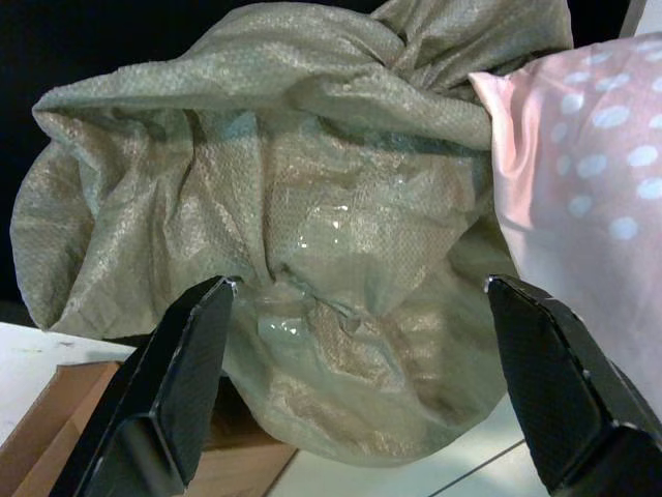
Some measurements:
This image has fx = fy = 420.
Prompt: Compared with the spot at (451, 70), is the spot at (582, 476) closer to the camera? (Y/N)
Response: Y.

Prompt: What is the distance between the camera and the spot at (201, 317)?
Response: About 8.8 centimeters.

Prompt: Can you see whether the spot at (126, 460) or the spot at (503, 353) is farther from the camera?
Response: The spot at (503, 353).

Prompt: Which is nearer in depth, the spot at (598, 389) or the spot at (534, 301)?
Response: The spot at (598, 389).

